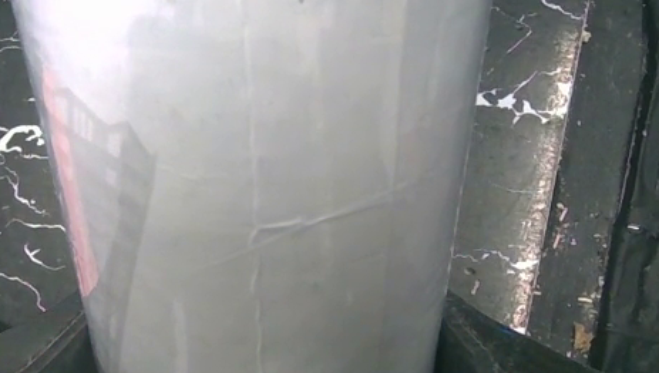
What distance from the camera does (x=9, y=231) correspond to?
13.30 inches

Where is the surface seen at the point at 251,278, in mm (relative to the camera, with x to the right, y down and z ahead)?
(-9, 11, 73)

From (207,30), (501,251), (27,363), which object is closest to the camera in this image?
(207,30)

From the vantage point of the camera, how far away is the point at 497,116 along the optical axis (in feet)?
1.066

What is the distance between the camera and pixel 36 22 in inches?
2.65

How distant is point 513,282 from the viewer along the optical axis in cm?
30.9

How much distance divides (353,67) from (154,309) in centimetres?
4.0

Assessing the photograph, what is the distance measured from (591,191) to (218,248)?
28.7 cm

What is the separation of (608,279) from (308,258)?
10.96 inches

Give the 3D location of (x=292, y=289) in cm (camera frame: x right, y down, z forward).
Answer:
(-0.5, 1.3, 7.5)

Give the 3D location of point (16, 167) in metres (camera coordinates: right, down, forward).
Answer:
(-0.182, -0.011, 0.345)

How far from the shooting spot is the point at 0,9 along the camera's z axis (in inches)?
14.38

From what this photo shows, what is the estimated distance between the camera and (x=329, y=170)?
6.9 cm

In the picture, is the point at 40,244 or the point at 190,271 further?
the point at 40,244

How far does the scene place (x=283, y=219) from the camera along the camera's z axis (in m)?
0.070

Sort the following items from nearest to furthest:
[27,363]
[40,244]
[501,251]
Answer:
[27,363], [501,251], [40,244]

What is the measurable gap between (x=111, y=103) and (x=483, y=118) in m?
0.280

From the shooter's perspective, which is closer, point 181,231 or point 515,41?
point 181,231

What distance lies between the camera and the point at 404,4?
65mm

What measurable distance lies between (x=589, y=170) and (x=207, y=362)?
0.285 m

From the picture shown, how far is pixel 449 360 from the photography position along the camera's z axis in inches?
4.06

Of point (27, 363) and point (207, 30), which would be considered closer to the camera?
point (207, 30)
